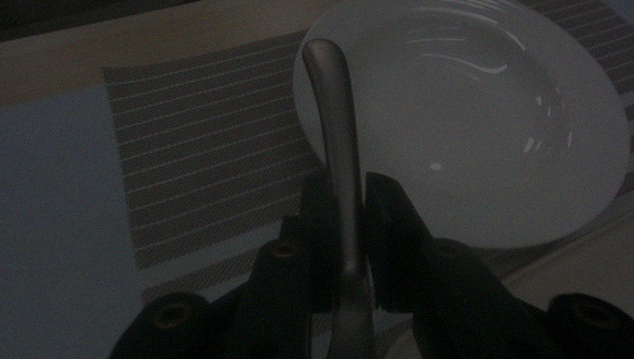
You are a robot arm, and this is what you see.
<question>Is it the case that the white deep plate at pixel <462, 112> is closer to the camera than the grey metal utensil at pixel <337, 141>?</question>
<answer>no</answer>
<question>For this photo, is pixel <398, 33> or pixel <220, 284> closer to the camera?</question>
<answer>pixel <220, 284></answer>
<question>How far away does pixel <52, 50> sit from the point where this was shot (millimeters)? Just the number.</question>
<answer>274</answer>
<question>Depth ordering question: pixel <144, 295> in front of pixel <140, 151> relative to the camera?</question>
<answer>yes</answer>
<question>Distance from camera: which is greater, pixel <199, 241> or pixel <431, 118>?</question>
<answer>pixel <431, 118></answer>
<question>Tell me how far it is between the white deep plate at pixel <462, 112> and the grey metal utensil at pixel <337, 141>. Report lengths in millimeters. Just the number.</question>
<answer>169</answer>
